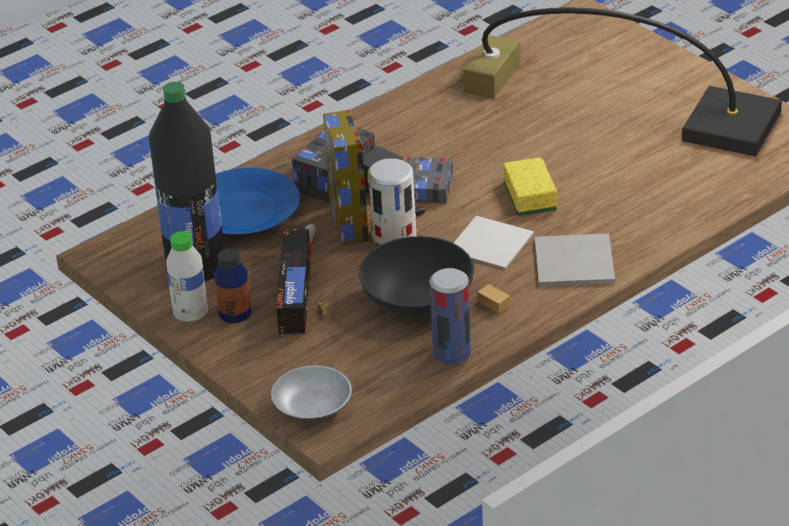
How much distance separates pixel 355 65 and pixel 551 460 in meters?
2.768

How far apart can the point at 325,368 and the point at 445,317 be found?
180 millimetres

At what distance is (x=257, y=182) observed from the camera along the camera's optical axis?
11.624ft

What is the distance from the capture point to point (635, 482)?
9.412ft

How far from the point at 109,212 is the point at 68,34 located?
30.00 inches

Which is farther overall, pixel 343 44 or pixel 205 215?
pixel 343 44

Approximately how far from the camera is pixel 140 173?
5.106m

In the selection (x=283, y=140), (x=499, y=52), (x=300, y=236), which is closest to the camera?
(x=300, y=236)

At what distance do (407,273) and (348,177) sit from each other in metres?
0.163

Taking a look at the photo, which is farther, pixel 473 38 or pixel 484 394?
pixel 473 38

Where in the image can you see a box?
(431, 178)

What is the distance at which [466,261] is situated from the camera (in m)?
3.307

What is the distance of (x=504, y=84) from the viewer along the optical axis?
12.272 ft

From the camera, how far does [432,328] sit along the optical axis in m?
3.168

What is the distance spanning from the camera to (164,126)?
10.579 ft

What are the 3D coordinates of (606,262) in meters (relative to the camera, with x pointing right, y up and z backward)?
(0.306, 0.001, -3.344)

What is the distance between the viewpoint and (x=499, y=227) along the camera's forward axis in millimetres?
3431

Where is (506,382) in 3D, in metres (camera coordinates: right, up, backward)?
(0.218, -0.232, -4.477)
